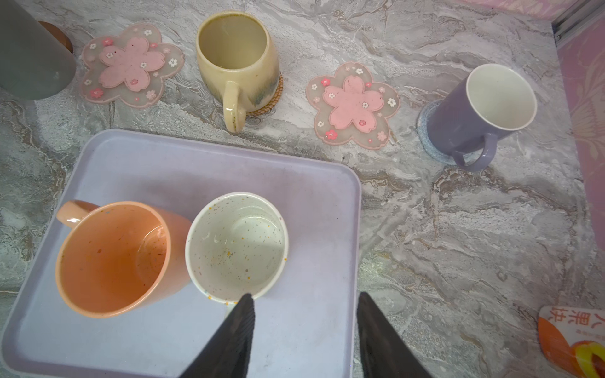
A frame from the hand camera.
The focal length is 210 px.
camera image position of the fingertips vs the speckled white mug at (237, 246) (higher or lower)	Lower.
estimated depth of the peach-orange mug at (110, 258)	219 mm.
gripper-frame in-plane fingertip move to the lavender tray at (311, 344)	Right by 9 mm, then down by 182 mm.
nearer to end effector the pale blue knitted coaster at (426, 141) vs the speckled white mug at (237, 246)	The speckled white mug.
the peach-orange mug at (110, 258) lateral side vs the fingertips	Left.
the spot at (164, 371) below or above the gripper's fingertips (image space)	Below.
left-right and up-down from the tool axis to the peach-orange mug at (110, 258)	Left by 201 mm, then down by 73 mm.
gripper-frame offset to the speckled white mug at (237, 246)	Left by 85 mm, then down by 97 mm, then forward by 146 mm.
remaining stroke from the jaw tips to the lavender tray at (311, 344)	84 mm.
